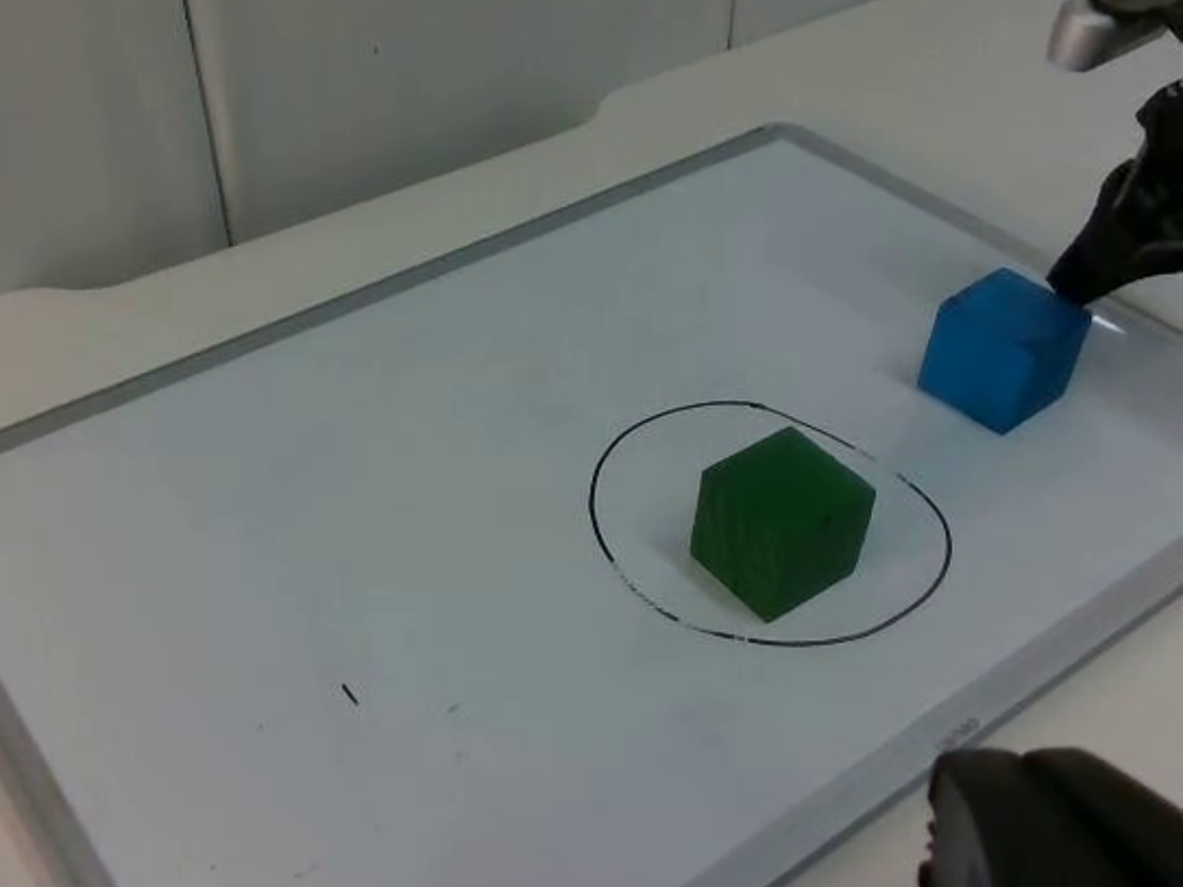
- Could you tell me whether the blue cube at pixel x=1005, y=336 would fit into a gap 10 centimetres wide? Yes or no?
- yes
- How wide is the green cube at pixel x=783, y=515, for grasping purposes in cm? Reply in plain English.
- I'd estimate 6.9 centimetres.
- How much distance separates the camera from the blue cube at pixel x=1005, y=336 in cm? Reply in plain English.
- Estimated at 58.5 centimetres.
